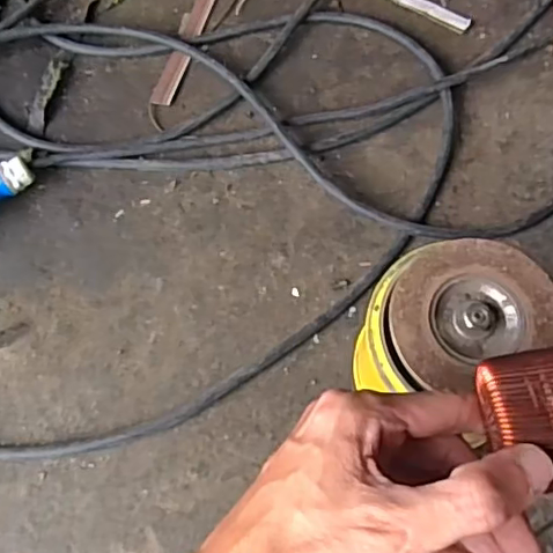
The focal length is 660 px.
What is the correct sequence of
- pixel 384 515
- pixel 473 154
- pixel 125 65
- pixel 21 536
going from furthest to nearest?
pixel 125 65, pixel 473 154, pixel 21 536, pixel 384 515

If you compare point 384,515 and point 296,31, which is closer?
point 384,515

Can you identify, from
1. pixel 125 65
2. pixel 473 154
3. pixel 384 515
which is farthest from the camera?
pixel 125 65

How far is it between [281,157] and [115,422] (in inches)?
12.30

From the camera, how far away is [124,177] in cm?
70.5

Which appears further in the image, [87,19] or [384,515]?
[87,19]

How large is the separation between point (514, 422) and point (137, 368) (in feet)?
1.511

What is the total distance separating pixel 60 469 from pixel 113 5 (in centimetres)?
53.4

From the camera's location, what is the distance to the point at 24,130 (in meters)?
0.731

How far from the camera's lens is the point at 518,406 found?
23.7 cm

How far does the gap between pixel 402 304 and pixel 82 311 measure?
15.96 inches

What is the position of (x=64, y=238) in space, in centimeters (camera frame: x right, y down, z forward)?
(-22.4, -4.0, 69.1)

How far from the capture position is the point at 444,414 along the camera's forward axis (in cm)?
27.1

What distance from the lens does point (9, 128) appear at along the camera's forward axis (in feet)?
2.397

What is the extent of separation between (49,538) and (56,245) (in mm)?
280

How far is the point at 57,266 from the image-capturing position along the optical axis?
2.242 feet

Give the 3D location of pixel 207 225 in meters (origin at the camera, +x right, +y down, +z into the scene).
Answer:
(-0.072, -0.055, 0.688)

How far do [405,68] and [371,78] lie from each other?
39 mm

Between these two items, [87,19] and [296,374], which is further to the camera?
[87,19]

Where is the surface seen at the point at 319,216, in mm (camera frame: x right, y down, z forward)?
(45, -62, 676)

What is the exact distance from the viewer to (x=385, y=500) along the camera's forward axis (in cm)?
23.0

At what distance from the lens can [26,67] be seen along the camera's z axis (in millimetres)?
752

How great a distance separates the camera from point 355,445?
24.9 cm
